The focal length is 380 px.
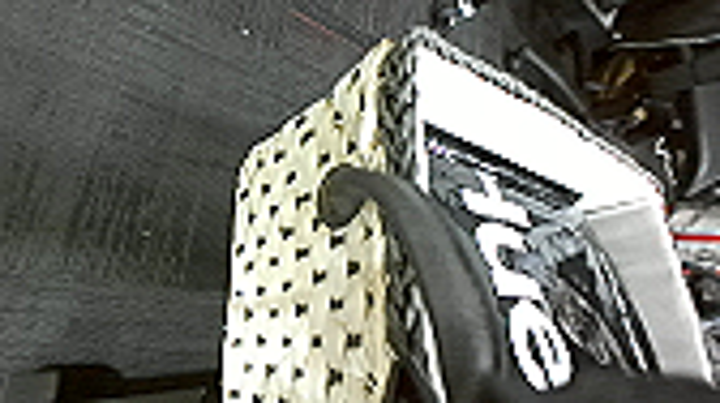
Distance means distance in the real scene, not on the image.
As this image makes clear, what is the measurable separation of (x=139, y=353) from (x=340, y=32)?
73.8 cm

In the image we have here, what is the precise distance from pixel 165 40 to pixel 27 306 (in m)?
0.442

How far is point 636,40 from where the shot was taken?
0.974 meters

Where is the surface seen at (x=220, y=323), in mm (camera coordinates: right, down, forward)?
(-229, 189, 652)

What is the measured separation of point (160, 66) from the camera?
2.042 feet

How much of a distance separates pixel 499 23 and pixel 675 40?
507mm

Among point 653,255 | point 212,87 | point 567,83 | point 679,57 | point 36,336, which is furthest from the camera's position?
point 567,83

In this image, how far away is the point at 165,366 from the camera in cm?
59.4

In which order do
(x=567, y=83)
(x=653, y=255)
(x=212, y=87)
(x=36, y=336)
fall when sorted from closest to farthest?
1. (x=653, y=255)
2. (x=36, y=336)
3. (x=212, y=87)
4. (x=567, y=83)

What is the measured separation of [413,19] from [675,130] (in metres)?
0.772

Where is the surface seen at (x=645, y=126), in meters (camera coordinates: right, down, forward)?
(0.903, -0.268, 1.190)

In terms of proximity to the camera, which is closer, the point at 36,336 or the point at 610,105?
the point at 36,336

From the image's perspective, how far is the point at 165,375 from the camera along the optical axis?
593 mm

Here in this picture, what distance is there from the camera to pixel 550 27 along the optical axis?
1.486 meters

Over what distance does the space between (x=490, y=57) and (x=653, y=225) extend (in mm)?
973

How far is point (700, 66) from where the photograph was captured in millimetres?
844

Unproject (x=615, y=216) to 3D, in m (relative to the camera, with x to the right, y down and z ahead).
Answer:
(0.278, 0.004, 0.410)

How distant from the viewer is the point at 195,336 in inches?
24.59

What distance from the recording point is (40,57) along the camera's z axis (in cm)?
52.7

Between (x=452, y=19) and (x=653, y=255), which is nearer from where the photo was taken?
(x=653, y=255)

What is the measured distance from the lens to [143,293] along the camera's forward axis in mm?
583

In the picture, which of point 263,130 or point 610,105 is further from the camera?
point 610,105

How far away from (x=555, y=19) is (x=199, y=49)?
143.6 centimetres
